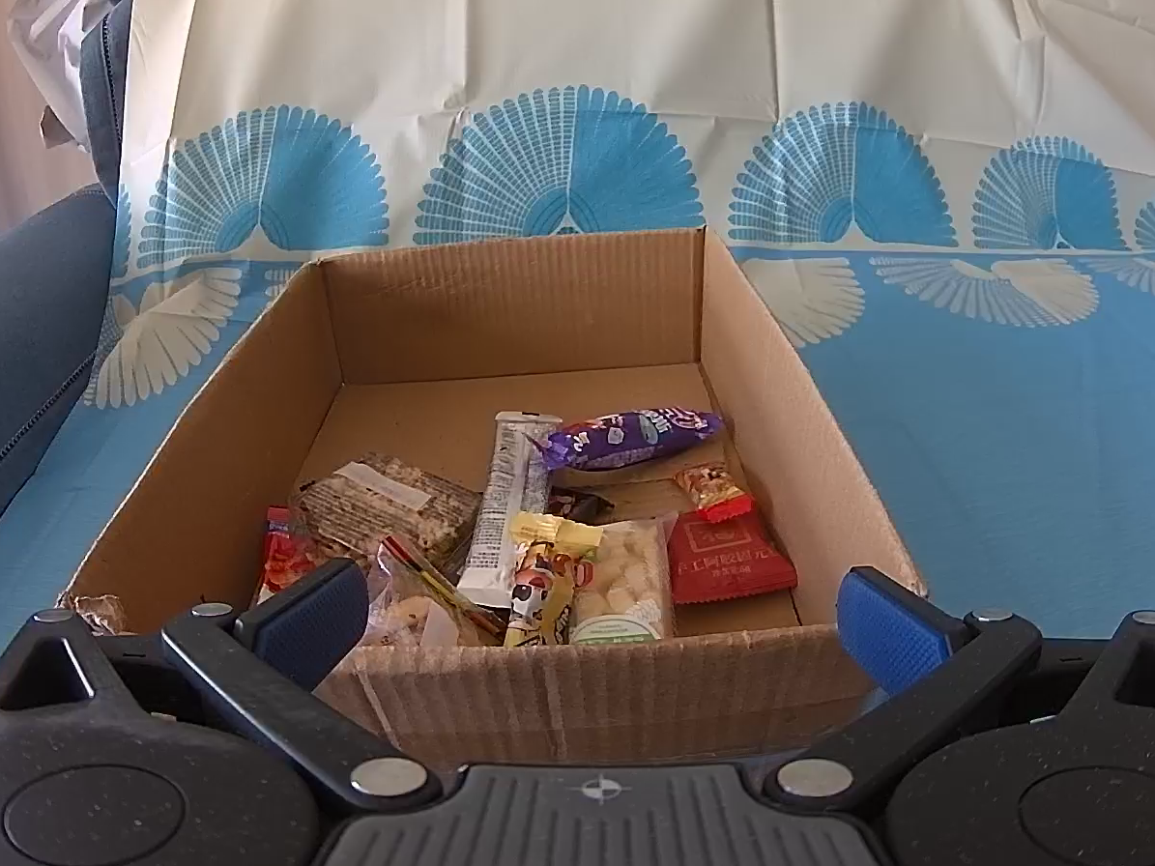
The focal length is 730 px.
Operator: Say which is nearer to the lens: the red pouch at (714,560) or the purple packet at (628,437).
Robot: The red pouch is nearer.
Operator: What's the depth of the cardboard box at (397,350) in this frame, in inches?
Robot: Close to 19.6 in.
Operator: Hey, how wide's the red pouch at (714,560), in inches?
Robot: The red pouch at (714,560): about 1.9 in.
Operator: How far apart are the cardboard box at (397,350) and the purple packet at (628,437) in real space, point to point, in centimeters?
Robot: Straight line: 20.0 cm.
